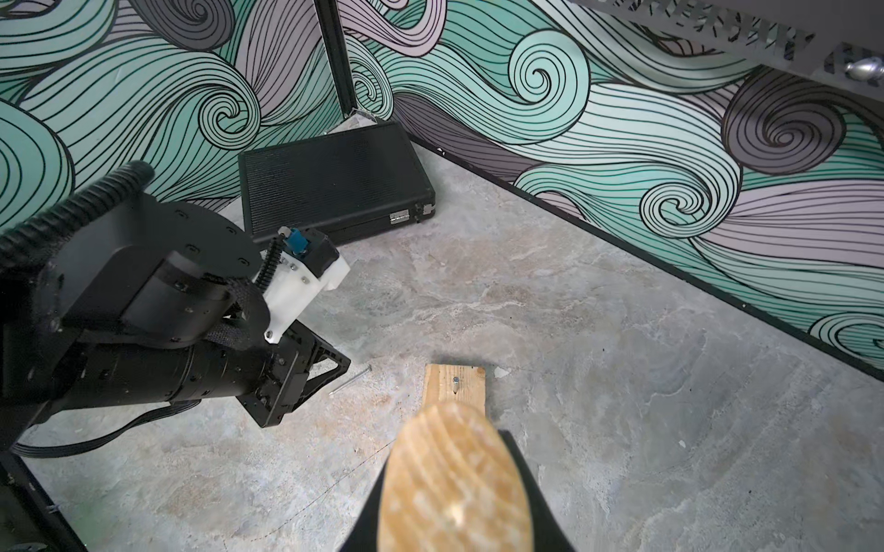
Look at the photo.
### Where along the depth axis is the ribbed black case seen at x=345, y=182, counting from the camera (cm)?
The camera is 52.9 centimeters from the ribbed black case seen at x=345, y=182.

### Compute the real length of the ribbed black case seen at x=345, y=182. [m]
Best guess, 0.296 meters.

